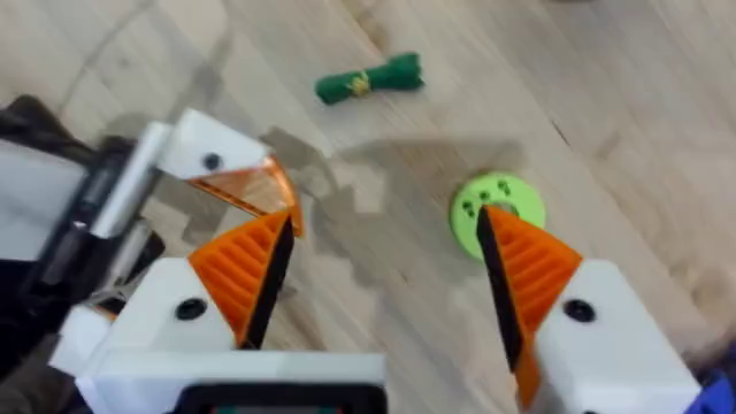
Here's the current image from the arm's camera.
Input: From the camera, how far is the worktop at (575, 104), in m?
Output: 0.412 metres.
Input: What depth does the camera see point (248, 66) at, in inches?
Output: Depth: 16.1 inches.
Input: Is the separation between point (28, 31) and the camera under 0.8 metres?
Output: yes
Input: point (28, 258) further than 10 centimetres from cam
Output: yes
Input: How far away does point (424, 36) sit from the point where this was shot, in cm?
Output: It's roughly 40.5 centimetres from the lens.
